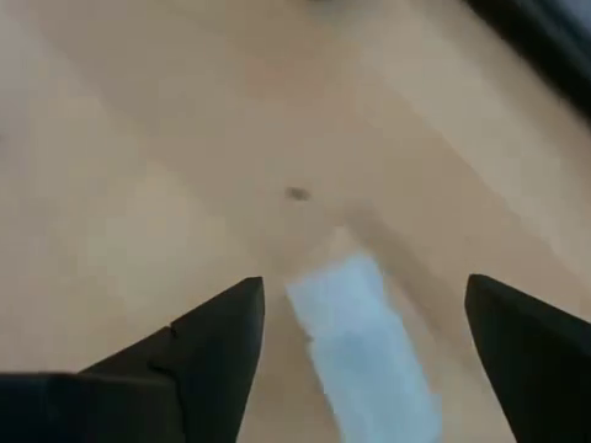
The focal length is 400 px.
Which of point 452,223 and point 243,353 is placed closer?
point 243,353

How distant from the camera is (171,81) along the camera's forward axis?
0.167 metres

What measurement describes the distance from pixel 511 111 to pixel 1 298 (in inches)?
8.66

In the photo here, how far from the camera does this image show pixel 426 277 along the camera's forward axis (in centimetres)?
15.9

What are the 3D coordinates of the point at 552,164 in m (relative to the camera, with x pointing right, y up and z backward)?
(0.119, 0.027, -0.176)

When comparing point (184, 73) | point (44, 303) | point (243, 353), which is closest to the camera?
point (243, 353)

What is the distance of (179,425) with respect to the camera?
61mm

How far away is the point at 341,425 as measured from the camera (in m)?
0.145

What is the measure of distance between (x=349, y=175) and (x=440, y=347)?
0.257ft

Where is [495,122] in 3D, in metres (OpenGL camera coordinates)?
(0.093, 0.046, -0.177)

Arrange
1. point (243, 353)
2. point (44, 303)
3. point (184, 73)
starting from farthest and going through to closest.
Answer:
point (184, 73), point (44, 303), point (243, 353)

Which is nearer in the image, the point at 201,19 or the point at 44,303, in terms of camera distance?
the point at 44,303

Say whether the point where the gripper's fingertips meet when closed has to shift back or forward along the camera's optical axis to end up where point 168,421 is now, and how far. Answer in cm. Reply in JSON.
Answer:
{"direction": "back", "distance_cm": 5.0}

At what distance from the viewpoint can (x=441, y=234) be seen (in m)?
0.163

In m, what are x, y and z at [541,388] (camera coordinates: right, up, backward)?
(0.046, -0.032, -0.071)

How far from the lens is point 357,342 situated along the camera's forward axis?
15.1 cm

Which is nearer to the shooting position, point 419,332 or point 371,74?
point 419,332

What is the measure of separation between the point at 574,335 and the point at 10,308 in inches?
6.56

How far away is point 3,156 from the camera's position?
15.5 cm

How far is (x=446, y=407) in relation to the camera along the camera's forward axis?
149 millimetres

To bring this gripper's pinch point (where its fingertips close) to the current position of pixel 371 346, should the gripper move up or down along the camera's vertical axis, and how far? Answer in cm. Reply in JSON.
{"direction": "down", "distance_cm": 2.9}

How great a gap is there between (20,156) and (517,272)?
202 mm

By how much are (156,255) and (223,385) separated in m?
0.086

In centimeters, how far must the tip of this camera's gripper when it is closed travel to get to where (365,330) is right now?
5.1

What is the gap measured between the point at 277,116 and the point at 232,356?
112 millimetres

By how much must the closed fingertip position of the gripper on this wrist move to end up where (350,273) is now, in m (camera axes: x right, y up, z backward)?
(0.003, -0.001, -0.049)

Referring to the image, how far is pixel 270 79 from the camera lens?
171 millimetres
